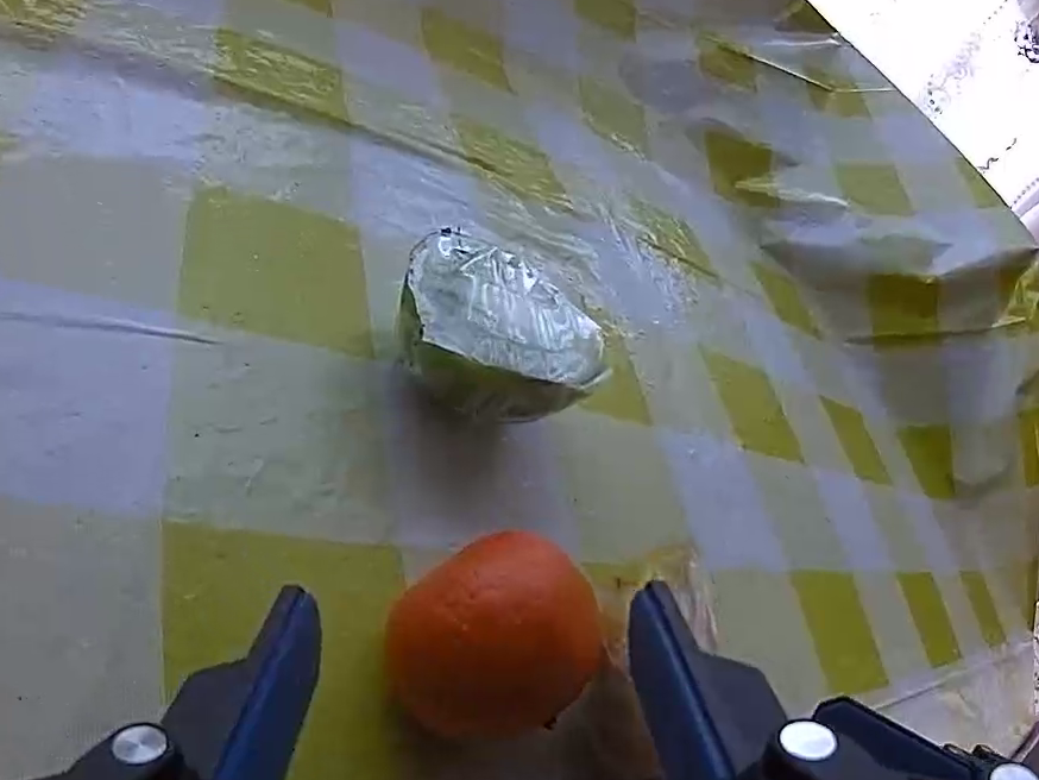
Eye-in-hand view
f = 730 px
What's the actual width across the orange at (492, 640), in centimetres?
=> 4.2
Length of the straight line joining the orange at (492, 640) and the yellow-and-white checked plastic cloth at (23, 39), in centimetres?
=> 23.7
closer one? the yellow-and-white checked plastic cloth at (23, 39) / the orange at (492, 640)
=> orange
